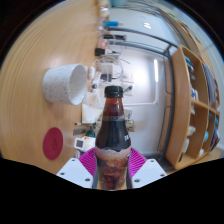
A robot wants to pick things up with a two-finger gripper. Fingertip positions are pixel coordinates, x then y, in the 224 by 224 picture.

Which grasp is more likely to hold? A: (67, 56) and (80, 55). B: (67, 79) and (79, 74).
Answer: B

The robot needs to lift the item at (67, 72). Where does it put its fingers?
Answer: [[67, 106], [69, 62]]

